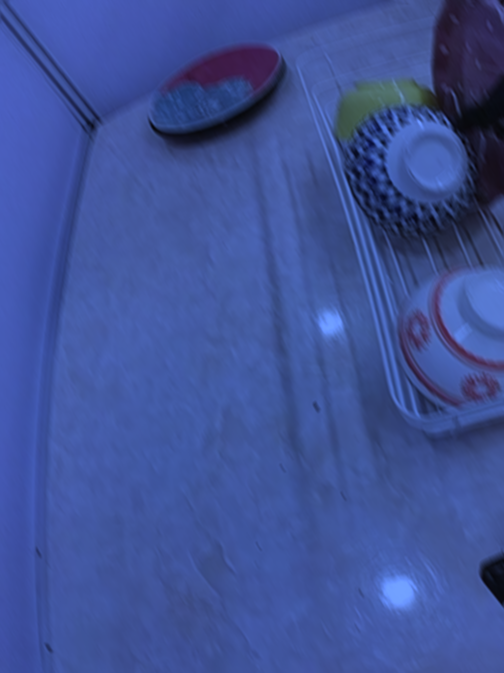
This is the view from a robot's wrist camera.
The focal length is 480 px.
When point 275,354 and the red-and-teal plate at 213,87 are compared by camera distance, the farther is the red-and-teal plate at 213,87.
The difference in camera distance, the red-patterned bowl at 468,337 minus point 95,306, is -28.9 cm.
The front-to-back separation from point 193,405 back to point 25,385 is 9.8 cm.
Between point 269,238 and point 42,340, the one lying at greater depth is point 42,340.
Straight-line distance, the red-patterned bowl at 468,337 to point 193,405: 25.5 cm.
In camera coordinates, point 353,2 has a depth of 72.7 cm.
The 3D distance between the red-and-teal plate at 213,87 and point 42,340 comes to 45.0 cm.
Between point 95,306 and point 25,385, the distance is 12.9 cm.
